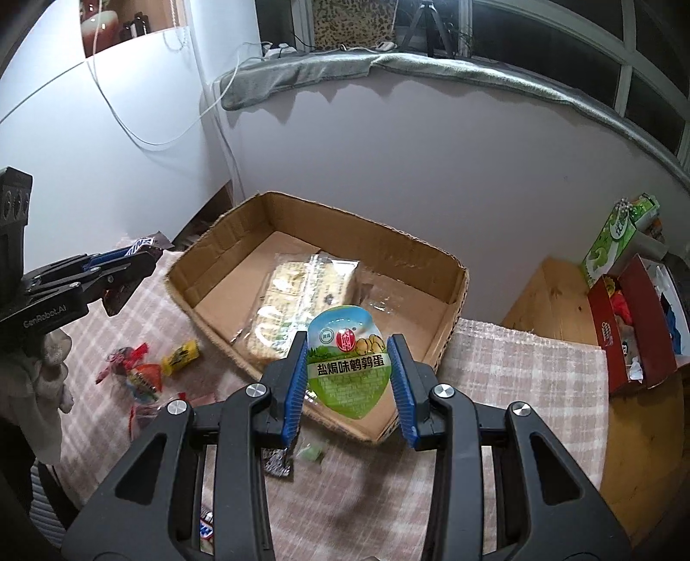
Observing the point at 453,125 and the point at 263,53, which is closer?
the point at 453,125

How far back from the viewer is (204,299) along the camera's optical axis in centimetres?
28.2

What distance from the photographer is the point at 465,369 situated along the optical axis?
21.4 cm

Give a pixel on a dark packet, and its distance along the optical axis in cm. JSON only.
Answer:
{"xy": [276, 461], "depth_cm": 16.6}

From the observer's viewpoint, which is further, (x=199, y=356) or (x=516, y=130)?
(x=516, y=130)

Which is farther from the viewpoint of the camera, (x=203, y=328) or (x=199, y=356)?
(x=199, y=356)

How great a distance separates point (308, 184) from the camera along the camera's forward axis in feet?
2.257

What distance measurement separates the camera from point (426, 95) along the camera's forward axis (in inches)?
16.89

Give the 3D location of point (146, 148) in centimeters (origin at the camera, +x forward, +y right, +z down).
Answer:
(42.2, -44.8, -27.8)

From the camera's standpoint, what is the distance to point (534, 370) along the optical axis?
0.199 m

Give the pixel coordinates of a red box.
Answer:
(625, 319)

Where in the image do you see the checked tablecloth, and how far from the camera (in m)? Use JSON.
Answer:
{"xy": [517, 367], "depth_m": 0.206}

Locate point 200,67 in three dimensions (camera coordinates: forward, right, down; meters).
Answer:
(0.461, -0.381, -0.538)

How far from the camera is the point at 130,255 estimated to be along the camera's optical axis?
0.448 ft

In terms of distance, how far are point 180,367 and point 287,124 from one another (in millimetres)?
572

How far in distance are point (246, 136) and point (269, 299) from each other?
0.584 m

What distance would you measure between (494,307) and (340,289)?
79.2cm

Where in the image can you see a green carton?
(612, 241)

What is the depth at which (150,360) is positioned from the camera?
0.234m

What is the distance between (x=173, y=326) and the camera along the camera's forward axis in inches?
10.36

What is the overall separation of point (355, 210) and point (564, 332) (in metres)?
0.628
